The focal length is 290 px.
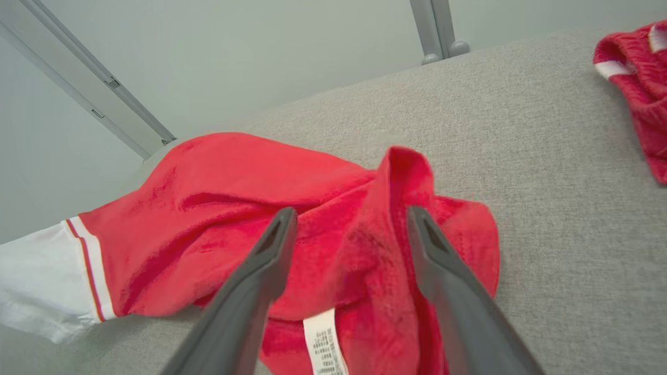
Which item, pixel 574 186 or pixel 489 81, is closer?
pixel 574 186

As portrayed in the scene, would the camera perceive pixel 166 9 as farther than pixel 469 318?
Yes

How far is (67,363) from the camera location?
0.274m

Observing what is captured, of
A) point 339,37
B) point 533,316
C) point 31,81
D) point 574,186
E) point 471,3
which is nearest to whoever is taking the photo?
point 533,316

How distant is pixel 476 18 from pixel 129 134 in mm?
1080

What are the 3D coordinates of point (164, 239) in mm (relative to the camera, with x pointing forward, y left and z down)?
(245, 144, 45)

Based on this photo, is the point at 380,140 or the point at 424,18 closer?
the point at 380,140

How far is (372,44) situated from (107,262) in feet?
2.004

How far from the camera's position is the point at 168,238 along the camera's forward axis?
24.3 centimetres

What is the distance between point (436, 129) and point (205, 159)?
21.9 cm

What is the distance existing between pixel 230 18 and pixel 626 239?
793 millimetres

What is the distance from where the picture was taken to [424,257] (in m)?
0.080

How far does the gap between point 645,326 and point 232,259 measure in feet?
0.729

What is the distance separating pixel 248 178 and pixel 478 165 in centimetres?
18.1

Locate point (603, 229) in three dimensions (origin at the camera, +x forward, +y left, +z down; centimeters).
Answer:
(13.3, -13.2, 2.1)

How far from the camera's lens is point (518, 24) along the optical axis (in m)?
0.536

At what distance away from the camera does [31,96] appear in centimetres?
76.8

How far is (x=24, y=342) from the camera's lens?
347mm

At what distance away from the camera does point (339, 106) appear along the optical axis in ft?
1.151

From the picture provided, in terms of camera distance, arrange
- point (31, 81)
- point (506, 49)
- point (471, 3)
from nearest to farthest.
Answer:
point (506, 49) < point (471, 3) < point (31, 81)

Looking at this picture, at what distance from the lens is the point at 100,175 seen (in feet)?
2.936

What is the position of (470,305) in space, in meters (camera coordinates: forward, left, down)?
(0.064, -0.032, 0.027)

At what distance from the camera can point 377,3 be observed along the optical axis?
22.42 inches
